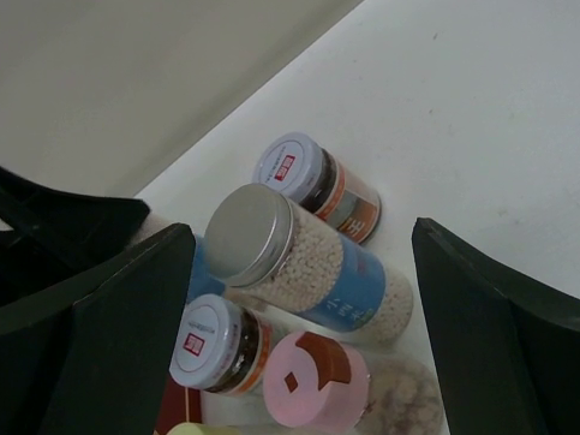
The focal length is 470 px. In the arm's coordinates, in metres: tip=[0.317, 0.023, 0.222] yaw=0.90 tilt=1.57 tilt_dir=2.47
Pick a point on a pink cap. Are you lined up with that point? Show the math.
Pink cap: pixel (317, 376)
Going straight down, the gripper lands at: (530, 375)
Error right in the image ≈ -0.071 m
Error up in the image ≈ -0.010 m
Image right, in the arm's axes = (cos(yaw), sin(yaw)) = (cos(0.90), sin(0.90)) = (0.622, 0.783)
Image up, in the arm's axes = (-sin(yaw), cos(yaw)) = (-0.783, 0.622)
Move = error right × image right + error up × image up = -0.071 × (0.622, 0.783) + (-0.010) × (-0.783, 0.622) = (-0.036, -0.062) m
Goal = tip + move = (0.317, 0.023) + (-0.036, -0.062) = (0.281, -0.039) m
Distance to move = √((-0.036)² + (-0.062)²) = 0.072 m
Lined up (within 0.02 m)? 0.072 ≥ 0.02, so no
